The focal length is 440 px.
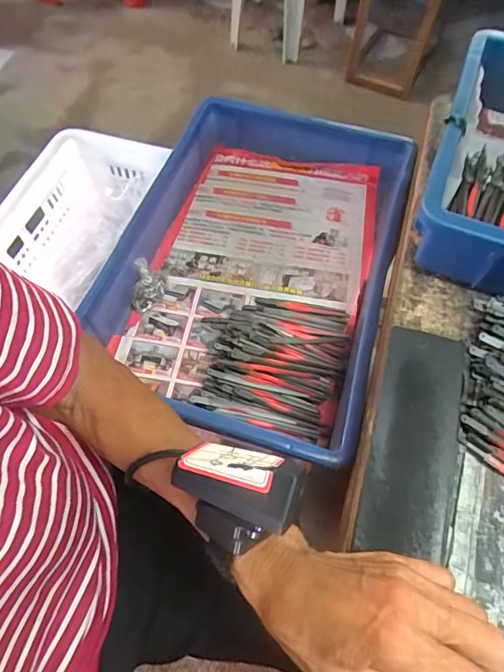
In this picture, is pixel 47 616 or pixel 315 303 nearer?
pixel 47 616

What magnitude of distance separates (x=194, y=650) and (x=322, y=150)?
0.571m

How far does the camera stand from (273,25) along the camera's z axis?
4.382 feet

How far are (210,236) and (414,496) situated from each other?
377 mm

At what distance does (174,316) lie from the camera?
0.498 metres

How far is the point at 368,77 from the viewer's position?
126.0 cm

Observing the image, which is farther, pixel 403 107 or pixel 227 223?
pixel 403 107

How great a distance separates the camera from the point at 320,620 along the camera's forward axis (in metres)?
0.210

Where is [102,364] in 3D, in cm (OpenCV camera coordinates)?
(-10.7, 2.1, 31.7)

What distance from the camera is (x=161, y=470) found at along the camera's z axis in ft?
0.920

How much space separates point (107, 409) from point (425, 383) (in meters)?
0.235

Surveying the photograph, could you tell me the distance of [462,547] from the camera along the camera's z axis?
0.294 meters

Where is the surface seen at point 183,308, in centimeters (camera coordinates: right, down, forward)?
(-7.8, -3.1, 50.3)

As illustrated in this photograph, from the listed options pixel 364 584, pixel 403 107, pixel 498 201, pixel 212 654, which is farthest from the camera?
pixel 403 107

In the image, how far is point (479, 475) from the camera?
317 mm

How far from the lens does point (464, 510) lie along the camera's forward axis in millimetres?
306

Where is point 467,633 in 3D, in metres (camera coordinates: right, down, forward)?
(0.098, 0.135, 0.200)

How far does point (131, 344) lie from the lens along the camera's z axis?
48.2cm

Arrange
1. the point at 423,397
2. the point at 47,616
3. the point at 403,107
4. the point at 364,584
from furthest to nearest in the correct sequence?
1. the point at 403,107
2. the point at 423,397
3. the point at 47,616
4. the point at 364,584

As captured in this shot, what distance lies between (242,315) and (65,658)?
329 mm

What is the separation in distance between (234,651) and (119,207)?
0.602 meters

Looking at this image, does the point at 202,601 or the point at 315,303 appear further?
the point at 315,303

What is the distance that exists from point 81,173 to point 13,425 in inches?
19.94
